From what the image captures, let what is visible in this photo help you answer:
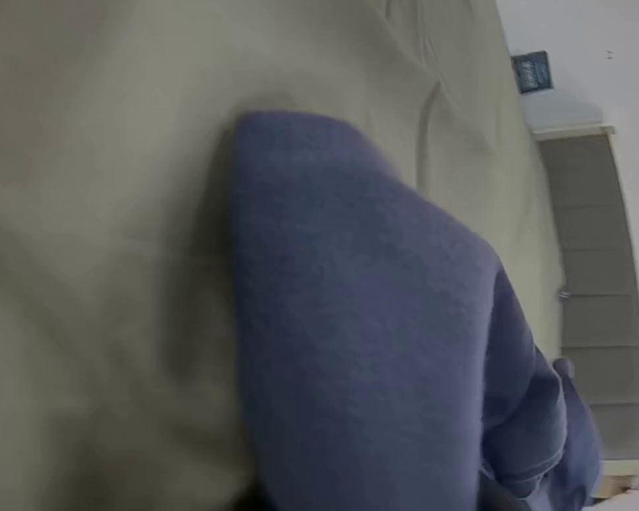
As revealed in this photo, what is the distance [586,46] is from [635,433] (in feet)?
3.900

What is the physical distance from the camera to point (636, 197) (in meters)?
1.338

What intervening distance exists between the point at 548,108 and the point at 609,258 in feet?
2.010

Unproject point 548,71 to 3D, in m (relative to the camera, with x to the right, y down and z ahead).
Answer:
(0.731, -0.642, 0.989)

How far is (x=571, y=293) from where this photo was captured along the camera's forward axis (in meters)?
0.926

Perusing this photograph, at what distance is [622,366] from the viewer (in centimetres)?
76.7

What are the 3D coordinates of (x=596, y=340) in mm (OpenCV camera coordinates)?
(779, 242, 837)

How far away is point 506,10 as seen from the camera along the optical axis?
0.840 m

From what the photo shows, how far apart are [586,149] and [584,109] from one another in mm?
164

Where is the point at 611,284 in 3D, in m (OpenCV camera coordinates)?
(0.855, 0.078, 0.867)

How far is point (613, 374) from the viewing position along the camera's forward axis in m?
0.772

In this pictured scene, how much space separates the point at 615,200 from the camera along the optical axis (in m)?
0.947

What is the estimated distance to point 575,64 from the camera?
922 mm

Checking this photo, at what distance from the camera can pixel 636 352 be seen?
75.8 cm

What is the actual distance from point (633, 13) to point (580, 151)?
547mm

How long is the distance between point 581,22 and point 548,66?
208 mm

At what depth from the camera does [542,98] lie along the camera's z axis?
1099 millimetres
